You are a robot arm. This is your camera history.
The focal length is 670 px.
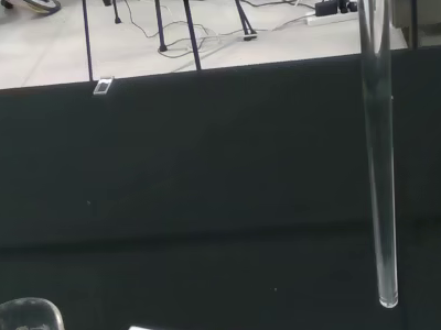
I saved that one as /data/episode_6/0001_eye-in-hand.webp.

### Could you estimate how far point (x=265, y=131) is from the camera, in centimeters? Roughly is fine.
Approx. 76 cm.

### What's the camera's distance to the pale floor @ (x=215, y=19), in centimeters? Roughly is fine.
Approx. 272 cm.

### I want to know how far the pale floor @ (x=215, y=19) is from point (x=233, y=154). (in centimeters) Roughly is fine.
Approx. 207 cm.

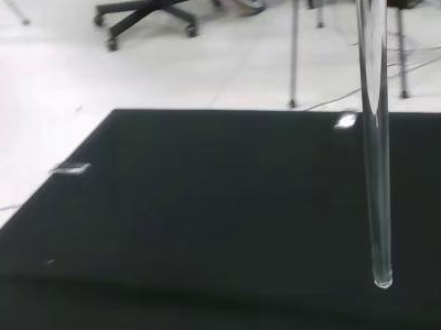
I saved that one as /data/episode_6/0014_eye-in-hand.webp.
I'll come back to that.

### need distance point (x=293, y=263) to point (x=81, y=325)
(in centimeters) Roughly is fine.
Approx. 20 cm.

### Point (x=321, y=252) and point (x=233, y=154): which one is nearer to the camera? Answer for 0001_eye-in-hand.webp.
Point (x=321, y=252).

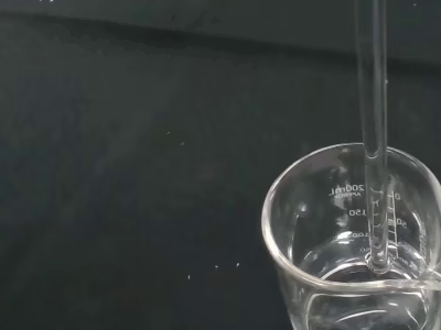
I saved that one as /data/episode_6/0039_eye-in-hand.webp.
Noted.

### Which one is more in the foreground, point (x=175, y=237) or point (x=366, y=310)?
Point (x=366, y=310).

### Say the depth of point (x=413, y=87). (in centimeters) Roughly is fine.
Approx. 41 cm.

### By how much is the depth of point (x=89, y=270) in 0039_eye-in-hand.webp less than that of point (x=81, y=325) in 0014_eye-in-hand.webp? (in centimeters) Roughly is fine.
25 cm.

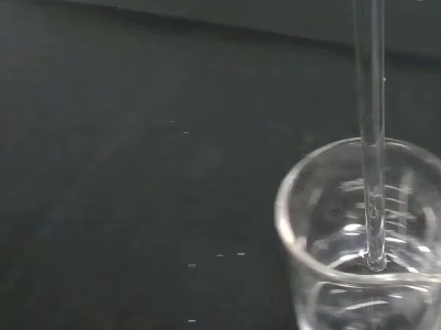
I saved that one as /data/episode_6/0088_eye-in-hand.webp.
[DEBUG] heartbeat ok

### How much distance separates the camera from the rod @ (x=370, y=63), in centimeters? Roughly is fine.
Approx. 43 cm.

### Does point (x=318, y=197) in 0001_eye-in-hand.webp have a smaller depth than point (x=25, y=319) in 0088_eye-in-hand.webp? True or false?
False.

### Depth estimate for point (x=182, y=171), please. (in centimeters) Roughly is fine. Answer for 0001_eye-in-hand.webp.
Approx. 72 cm.

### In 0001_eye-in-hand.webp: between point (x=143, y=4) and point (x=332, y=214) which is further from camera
Point (x=143, y=4).

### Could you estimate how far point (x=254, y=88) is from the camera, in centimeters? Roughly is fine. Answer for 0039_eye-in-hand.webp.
Approx. 44 cm.

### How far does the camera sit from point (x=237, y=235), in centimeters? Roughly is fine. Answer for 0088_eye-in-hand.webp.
Approx. 37 cm.

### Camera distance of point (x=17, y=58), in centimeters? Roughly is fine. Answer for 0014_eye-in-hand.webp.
Approx. 303 cm.

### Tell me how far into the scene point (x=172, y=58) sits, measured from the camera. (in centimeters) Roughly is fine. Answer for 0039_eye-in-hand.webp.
Approx. 48 cm.

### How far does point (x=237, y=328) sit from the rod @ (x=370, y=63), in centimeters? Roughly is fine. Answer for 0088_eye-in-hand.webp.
Approx. 20 cm.

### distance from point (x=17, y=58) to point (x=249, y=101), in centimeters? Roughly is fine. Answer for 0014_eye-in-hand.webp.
Approx. 126 cm.

